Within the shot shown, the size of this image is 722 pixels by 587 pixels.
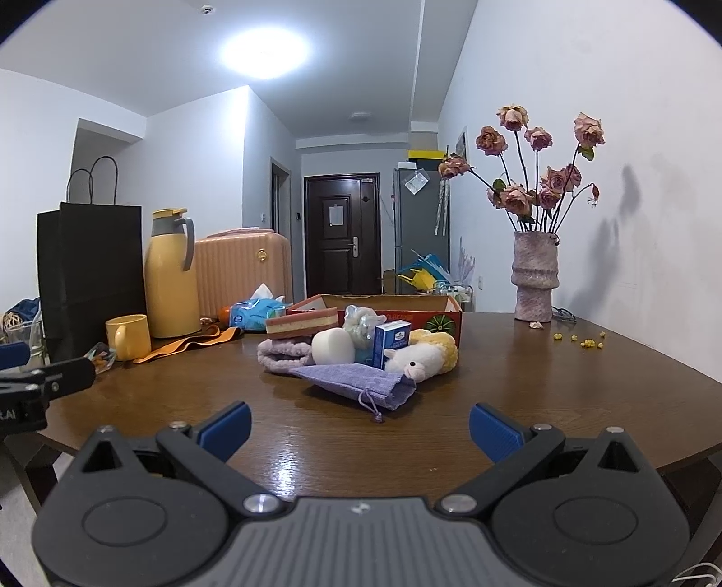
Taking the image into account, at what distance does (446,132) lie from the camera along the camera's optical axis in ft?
9.612

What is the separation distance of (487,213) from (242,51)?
2395mm

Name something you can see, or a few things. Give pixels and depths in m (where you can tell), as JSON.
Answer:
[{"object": "purple drawstring pouch", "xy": [361, 391], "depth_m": 0.358}, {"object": "blue carton", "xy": [391, 343], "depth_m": 0.460}, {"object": "white plush sheep", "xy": [418, 361], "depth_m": 0.428}, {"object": "pink rolled towel", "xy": [284, 355], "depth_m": 0.488}, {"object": "striped sponge", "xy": [303, 322], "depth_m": 0.477}, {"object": "red cardboard box", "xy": [433, 312]}]

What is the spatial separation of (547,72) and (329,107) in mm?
3305

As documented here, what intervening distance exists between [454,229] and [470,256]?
2.384 ft

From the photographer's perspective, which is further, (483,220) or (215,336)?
(483,220)

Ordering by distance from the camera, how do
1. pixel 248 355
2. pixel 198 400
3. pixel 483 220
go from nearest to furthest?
pixel 198 400 < pixel 248 355 < pixel 483 220

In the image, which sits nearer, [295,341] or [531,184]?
[295,341]

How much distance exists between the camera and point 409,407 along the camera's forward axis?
0.378 meters

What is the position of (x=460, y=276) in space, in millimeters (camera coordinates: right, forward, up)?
(840, 2794, 430)

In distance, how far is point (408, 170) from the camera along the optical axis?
123.50 inches

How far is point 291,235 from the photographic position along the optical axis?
459.4 cm

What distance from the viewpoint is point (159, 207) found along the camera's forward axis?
9.508ft

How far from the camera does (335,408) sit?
1.252ft

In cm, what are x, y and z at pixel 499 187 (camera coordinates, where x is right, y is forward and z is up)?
(33.1, 71.7, 33.5)

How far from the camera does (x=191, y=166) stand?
2800 mm

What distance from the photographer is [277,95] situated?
115.79 inches

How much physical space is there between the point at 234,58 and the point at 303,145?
251.9 centimetres
